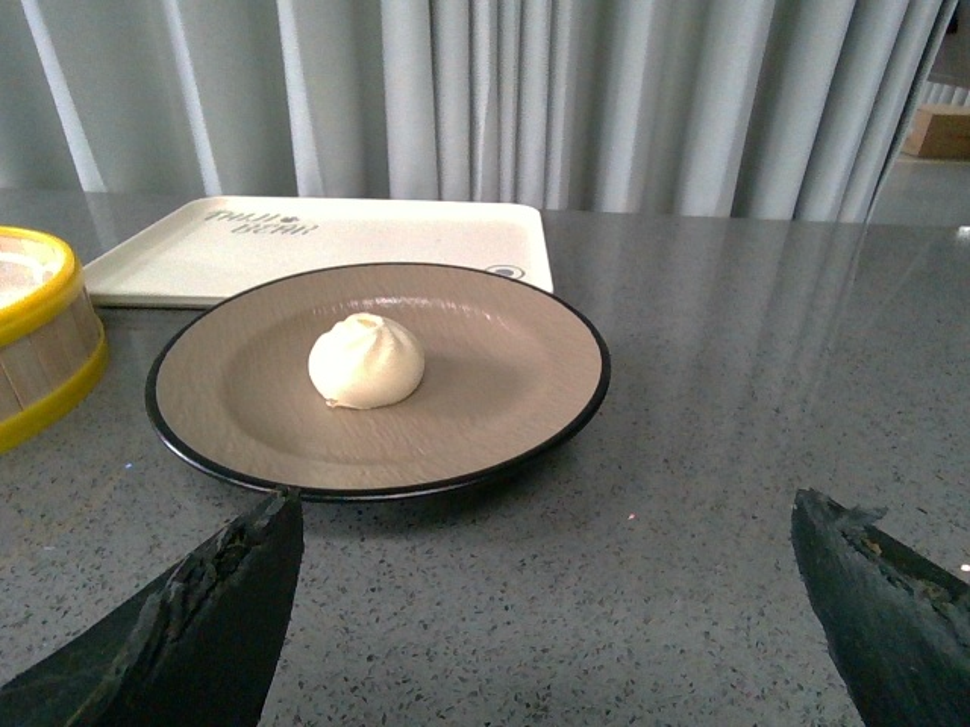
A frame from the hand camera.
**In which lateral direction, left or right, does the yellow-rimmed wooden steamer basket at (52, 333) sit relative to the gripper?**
left

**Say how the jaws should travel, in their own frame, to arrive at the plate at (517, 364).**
right 9 millimetres, down 93 millimetres, forward 213 millimetres

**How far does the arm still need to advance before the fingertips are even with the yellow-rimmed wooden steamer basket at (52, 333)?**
around 211 millimetres

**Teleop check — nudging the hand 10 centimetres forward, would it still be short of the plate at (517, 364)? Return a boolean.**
true

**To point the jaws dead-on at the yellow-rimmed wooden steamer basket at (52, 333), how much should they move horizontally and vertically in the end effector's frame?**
left 241 millimetres, down 74 millimetres

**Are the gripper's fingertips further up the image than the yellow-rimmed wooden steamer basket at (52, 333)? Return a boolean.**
false

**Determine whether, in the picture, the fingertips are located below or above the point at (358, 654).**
above

